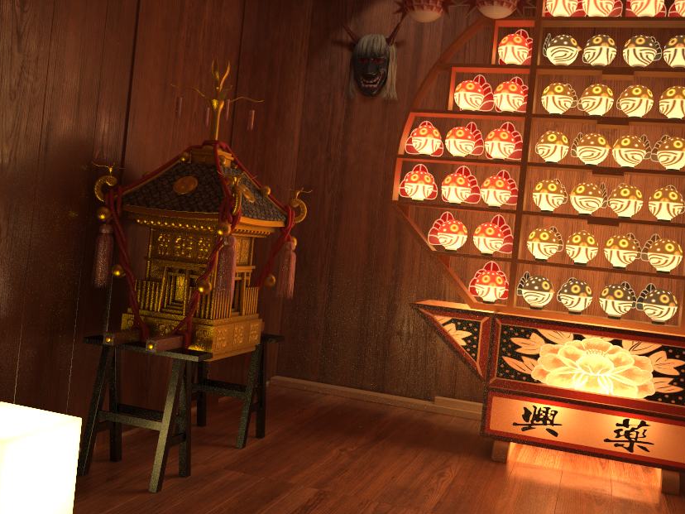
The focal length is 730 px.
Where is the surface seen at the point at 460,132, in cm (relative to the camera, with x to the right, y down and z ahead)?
(55, -58, 337)

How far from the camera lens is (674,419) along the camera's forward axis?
2.94 m

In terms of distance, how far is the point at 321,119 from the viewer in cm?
428

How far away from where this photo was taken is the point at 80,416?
9.00 ft

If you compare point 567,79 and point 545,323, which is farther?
point 567,79

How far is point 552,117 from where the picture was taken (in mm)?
3231

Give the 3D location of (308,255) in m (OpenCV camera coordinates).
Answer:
(-0.20, -0.01, 4.30)

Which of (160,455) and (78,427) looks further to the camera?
(160,455)

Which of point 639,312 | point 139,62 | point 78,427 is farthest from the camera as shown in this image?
point 639,312

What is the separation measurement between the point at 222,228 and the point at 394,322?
1.86 m

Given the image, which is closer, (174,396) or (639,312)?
(174,396)

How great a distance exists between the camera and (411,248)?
4.09 m

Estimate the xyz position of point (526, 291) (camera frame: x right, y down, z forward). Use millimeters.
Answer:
(829, 156, 3268)

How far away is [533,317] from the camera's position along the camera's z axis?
3452 millimetres

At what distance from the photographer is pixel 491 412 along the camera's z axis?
319cm

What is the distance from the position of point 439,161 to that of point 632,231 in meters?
1.10

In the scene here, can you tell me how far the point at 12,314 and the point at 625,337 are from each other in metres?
2.31

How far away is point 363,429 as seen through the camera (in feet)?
11.3

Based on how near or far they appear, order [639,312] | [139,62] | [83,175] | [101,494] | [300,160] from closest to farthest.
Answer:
[101,494], [83,175], [139,62], [639,312], [300,160]

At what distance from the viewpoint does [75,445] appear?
204cm

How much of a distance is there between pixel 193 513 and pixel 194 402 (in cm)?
126

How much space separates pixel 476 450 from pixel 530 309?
675 mm

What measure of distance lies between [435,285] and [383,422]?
0.84m
